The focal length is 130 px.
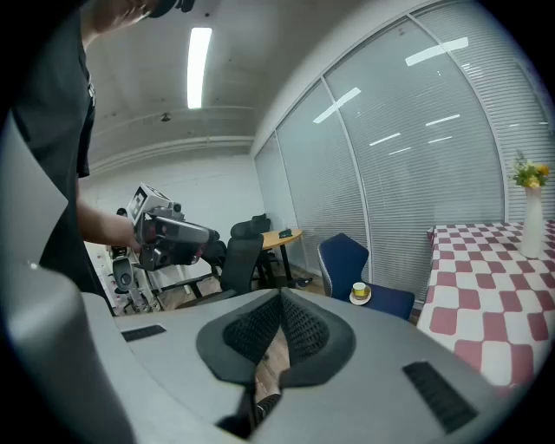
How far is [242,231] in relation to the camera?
1.224m

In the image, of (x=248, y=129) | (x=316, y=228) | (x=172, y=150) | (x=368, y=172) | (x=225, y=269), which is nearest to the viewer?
(x=368, y=172)

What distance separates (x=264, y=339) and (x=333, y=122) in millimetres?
1666

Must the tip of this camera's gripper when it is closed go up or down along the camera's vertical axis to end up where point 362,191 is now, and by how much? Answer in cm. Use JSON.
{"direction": "up", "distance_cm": 35.0}

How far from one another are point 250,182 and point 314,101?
2229 mm

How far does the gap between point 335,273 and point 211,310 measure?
771 millimetres

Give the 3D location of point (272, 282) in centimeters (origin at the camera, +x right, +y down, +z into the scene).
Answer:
(-10.1, 79.5, 166.6)

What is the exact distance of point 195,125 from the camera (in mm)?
2303

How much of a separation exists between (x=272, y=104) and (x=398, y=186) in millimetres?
2293

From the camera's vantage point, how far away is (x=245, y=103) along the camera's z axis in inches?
85.34

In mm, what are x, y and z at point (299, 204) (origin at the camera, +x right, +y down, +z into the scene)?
(296, -284, 1990)

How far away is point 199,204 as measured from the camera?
8.485ft

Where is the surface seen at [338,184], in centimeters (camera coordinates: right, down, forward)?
(62.9, -41.5, 132.3)

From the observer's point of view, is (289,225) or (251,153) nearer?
(289,225)

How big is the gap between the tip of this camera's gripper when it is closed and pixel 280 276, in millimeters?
2255

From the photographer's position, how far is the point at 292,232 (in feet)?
5.498

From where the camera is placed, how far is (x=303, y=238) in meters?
2.106

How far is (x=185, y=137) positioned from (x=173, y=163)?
0.643 meters

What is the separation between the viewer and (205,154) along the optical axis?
8.662 feet

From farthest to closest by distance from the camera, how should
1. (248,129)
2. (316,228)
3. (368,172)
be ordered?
(248,129) → (316,228) → (368,172)

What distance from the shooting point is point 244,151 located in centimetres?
304.5

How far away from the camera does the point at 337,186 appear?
1.338 meters

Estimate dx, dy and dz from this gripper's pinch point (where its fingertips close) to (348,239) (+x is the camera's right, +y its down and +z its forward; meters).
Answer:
(0.487, 0.068, 0.762)

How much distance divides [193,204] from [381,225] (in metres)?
3.200

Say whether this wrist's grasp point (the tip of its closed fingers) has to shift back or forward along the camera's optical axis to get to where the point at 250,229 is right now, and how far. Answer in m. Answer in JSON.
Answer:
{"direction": "forward", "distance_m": 1.070}

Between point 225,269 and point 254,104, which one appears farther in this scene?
point 254,104

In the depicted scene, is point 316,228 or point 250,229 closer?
point 250,229
